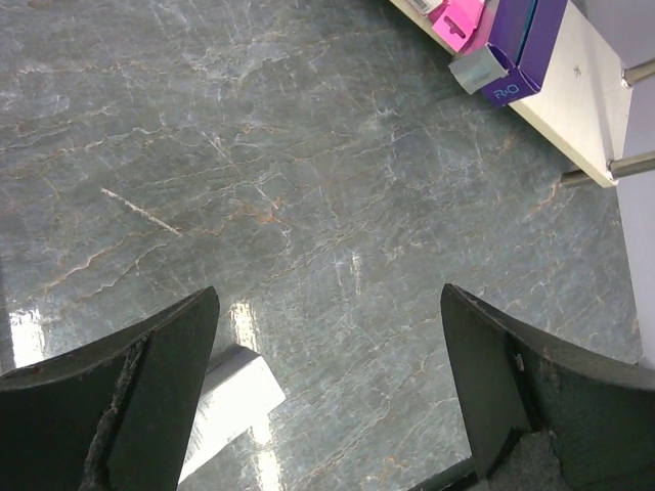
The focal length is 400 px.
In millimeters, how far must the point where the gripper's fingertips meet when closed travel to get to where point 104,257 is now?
228

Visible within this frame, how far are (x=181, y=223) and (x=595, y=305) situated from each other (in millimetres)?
605

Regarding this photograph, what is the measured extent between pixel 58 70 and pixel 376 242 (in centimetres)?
30.7

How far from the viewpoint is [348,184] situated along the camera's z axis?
0.411 m

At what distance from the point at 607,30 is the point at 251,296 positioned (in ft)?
2.381

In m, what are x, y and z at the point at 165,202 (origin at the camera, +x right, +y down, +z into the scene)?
(-0.136, -0.036, 0.324)

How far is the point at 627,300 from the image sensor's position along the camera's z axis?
0.657 metres

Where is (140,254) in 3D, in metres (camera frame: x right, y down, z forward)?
(-0.151, 0.006, 0.312)

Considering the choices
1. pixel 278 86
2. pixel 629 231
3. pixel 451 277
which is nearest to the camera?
pixel 278 86

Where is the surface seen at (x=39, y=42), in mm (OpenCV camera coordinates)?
(-216, -150, 291)

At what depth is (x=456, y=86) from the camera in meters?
0.502

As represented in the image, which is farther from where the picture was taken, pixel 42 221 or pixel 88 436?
pixel 42 221

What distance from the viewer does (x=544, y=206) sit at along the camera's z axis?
0.569m

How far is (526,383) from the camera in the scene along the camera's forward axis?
84mm

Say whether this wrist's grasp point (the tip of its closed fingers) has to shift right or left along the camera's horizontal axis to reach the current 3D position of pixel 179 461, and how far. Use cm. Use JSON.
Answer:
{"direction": "left", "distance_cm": 4.1}

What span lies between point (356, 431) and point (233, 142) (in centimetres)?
29.7

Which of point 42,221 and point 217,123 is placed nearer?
point 42,221

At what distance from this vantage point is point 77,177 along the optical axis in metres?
0.296

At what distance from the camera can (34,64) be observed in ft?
0.948

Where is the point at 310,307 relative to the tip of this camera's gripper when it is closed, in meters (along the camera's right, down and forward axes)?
(-0.020, 0.038, 0.229)

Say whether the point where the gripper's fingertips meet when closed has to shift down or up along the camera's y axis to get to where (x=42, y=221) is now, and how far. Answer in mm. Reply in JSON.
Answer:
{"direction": "up", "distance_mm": 37}

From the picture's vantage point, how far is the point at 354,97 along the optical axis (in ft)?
1.391

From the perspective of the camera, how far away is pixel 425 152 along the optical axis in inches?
18.35

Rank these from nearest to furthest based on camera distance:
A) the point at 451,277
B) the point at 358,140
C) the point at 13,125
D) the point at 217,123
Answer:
1. the point at 13,125
2. the point at 217,123
3. the point at 358,140
4. the point at 451,277

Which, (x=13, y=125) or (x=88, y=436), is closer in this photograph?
(x=88, y=436)

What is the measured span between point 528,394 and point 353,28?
44.0 centimetres

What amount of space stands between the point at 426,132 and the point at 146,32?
0.302 m
